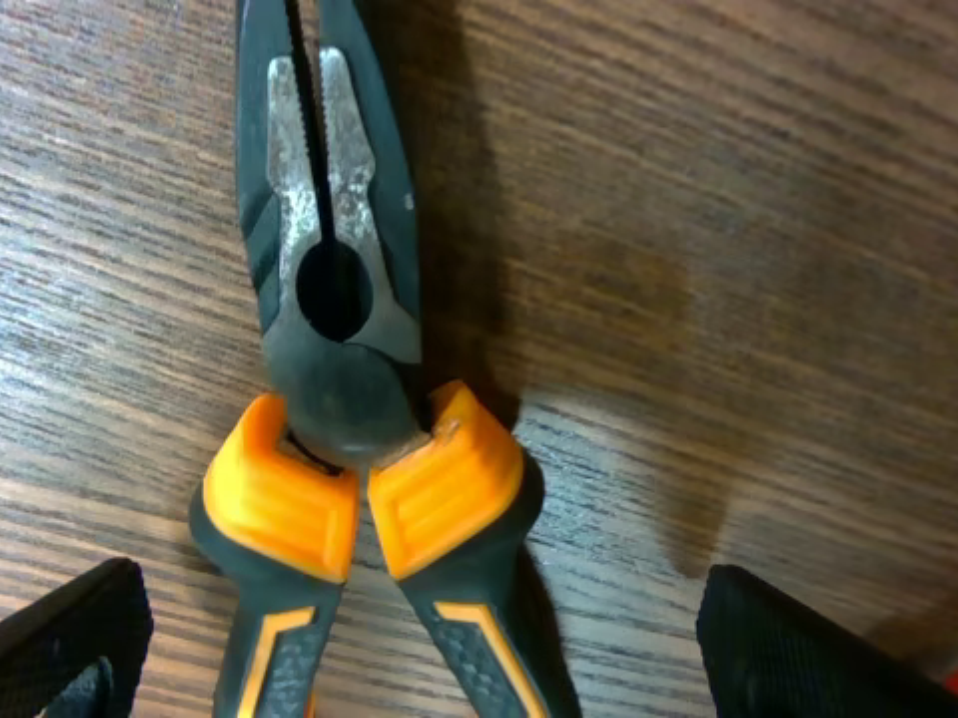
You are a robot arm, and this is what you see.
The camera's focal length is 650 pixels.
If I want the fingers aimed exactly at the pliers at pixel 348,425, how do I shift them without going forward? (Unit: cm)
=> Move 0.8 cm left and 3.5 cm up to align with the pliers at pixel 348,425.
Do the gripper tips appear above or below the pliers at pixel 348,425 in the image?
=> The gripper tips appear below the pliers at pixel 348,425 in the image.
